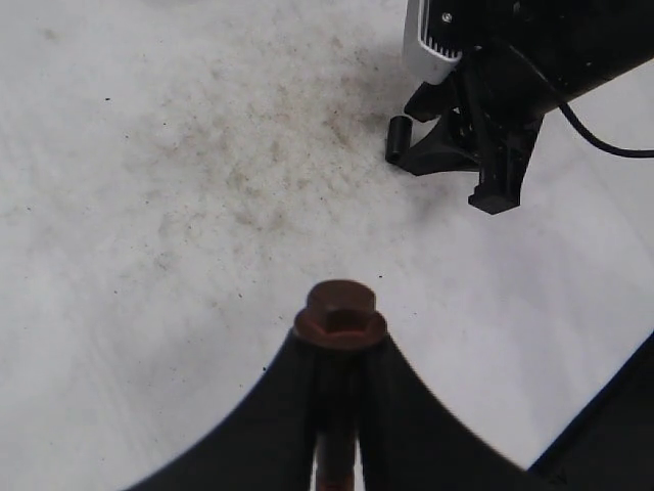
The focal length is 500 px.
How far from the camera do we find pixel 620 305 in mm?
420

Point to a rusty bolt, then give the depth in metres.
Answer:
(339, 312), 0.100 metres

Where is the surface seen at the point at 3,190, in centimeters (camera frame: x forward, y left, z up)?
(27.8, 17.7, 1.8)

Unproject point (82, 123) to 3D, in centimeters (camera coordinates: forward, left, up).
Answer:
(30.6, 14.8, 6.0)

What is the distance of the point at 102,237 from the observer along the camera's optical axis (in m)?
0.289

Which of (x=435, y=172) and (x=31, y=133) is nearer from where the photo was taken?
(x=31, y=133)

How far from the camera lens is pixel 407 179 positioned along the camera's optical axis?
38.4cm

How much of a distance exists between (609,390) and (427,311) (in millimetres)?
161

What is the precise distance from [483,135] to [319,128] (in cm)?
13.1

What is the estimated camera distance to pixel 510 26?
10.40 inches

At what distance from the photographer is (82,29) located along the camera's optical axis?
327mm

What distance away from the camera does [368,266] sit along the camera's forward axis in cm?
34.7

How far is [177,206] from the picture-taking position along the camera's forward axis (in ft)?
1.022

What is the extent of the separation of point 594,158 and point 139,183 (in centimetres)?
39.6

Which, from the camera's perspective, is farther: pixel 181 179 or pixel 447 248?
pixel 447 248

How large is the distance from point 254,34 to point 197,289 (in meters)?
0.197

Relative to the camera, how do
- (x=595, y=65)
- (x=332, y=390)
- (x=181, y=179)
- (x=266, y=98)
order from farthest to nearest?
1. (x=266, y=98)
2. (x=181, y=179)
3. (x=595, y=65)
4. (x=332, y=390)

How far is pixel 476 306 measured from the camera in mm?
368
